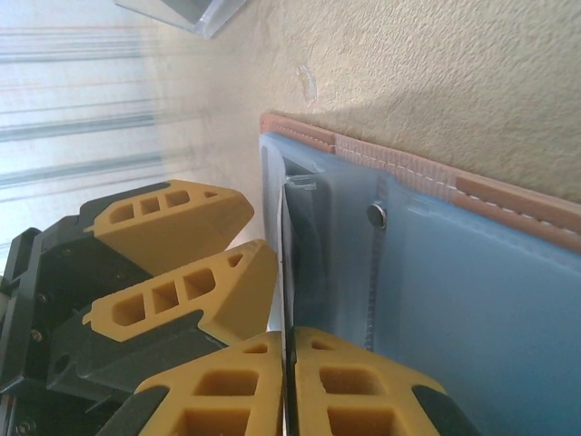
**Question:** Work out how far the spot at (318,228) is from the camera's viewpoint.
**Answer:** Around 113 millimetres

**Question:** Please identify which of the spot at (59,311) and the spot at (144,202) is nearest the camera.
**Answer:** The spot at (59,311)

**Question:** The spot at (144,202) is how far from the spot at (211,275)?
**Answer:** Around 57 millimetres

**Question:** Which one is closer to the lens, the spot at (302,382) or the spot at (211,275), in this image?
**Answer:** The spot at (302,382)

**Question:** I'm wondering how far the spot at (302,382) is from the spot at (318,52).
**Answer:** Around 88 millimetres

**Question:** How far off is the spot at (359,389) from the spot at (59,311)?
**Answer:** Around 113 millimetres

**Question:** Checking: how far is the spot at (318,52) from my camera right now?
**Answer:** Around 104 millimetres

